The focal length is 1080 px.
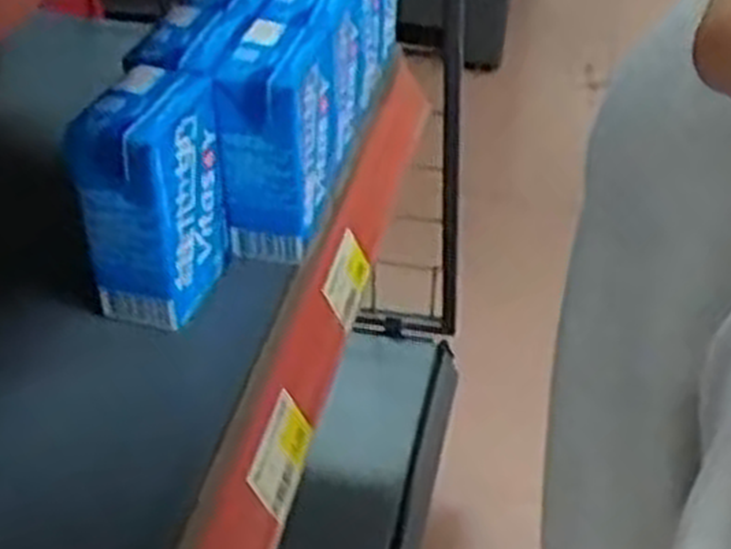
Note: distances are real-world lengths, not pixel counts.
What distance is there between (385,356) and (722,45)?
74.0 centimetres

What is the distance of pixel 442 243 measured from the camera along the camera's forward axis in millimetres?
876

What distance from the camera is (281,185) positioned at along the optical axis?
0.556 m

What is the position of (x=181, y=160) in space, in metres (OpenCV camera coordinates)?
(-0.084, -0.052, 0.515)

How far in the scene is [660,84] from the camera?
0.997 ft

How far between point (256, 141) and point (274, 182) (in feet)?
0.076

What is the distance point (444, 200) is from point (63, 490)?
1.339ft

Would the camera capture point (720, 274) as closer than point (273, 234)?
Yes

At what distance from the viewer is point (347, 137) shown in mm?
639

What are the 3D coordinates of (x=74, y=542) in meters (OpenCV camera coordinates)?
(-0.144, 0.134, 0.550)

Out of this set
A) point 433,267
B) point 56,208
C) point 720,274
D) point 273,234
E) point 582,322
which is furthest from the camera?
point 433,267

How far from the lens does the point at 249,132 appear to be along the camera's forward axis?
21.31 inches

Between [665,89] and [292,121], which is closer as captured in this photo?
[665,89]

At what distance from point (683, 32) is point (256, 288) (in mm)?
342

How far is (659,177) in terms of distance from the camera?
30.1 cm

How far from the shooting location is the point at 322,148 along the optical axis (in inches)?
23.27

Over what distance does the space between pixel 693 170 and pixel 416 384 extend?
624 mm

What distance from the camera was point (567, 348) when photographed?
1.122 ft

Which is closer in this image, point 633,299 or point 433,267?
point 633,299

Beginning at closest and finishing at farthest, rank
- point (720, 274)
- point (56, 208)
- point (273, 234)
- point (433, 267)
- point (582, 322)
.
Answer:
point (720, 274) → point (582, 322) → point (56, 208) → point (273, 234) → point (433, 267)

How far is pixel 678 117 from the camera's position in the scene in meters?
0.297

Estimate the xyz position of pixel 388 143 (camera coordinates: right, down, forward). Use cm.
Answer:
(1.6, -8.6, 71.7)

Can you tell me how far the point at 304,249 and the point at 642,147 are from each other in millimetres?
296
